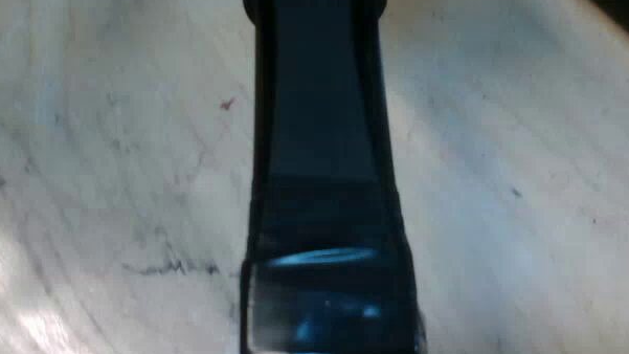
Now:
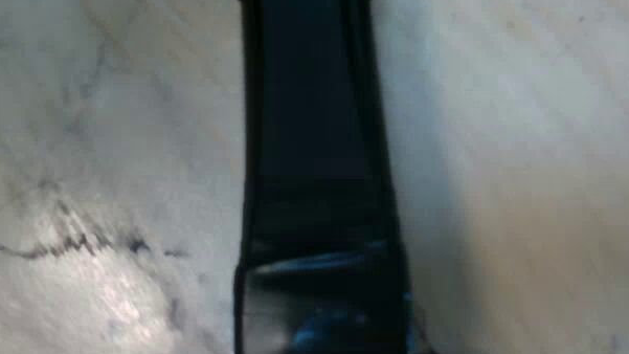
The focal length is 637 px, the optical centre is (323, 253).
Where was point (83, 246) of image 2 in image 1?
[179, 269]
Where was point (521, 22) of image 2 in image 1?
[447, 154]
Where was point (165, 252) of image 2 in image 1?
[230, 275]
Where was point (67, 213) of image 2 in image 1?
[170, 248]
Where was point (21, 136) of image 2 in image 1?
[147, 202]
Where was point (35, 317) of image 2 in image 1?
[144, 311]
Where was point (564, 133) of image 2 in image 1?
[471, 217]
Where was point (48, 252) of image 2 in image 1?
[157, 271]
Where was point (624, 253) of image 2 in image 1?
[506, 289]
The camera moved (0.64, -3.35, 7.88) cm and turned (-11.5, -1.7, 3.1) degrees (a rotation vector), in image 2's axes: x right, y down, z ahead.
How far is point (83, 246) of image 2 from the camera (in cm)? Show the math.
In image 1: (179, 269)
Lens distortion: small
Corrected for the turn = (179, 269) rotated by (11.5, 1.7, -3.1) degrees = (195, 148)
Disparity in x = 195 - 83 = 112 px
Pixels from centre = 195 - 323 = -128 px
Depth = (focal length · move right - pixels from centre · move ahead) / disparity = (637 · 0.64 - (-128) · 7.88) / 112 = (407.68 - (-1008.64)) / 112 = 1416.32 / 112 = 12.6 cm
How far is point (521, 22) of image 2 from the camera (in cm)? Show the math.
In image 1: (447, 154)
Lens distortion: small
Corrected for the turn = (447, 154) rotated by (11.5, 1.7, -3.1) degrees = (465, 8)
Disparity in x = 465 - 521 = -56 px
Pixels from centre = 465 - 323 = 142 px
Depth = (focal length · move right - pixels from centre · move ahead) / disparity = (637 · 0.64 - 142 · 7.88) / (-56) = (407.68 - 1118.96) / (-56) = -711.28 / (-56) = 12.7 cm
